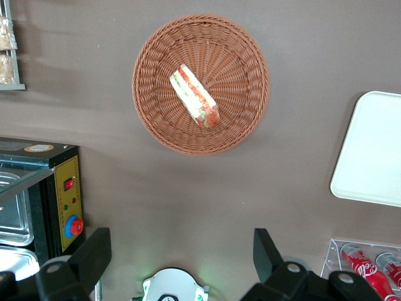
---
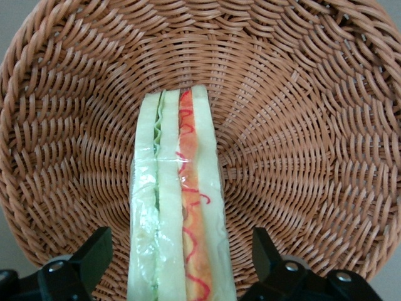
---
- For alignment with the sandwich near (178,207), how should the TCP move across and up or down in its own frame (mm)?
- left by 0mm and up by 31mm
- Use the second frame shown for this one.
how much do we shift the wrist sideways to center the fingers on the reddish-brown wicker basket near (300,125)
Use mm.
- right by 92mm
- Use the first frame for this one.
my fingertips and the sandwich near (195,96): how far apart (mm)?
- about 352mm
